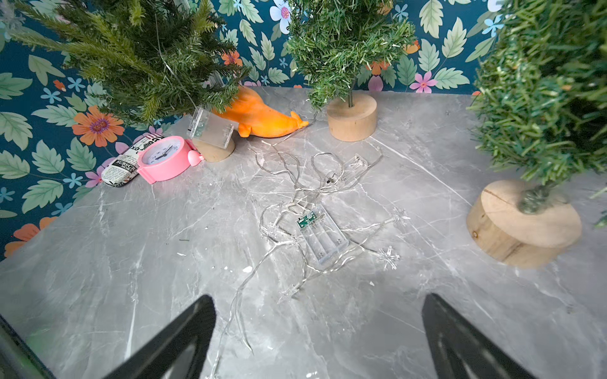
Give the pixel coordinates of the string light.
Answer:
[296,210]

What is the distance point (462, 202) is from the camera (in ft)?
1.075

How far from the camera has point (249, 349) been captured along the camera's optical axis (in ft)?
0.820

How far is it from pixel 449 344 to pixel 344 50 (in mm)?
347

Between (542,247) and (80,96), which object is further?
(80,96)

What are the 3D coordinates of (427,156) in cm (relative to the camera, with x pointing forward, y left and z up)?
(40.1, -21.5, 5.0)

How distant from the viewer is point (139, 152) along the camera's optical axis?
0.508 m

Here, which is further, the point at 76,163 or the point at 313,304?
the point at 76,163

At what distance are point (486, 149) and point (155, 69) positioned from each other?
1.431 feet

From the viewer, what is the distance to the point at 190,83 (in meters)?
0.351

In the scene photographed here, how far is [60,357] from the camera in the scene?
0.912 feet

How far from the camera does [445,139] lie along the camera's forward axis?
1.382 feet

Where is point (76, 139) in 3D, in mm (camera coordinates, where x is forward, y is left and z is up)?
(518, 579, 103)

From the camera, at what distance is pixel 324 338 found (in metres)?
0.246

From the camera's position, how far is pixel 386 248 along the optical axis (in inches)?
11.85

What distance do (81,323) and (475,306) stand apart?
20.51 inches

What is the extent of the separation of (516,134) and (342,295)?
9.04 inches

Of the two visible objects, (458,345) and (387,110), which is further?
(387,110)
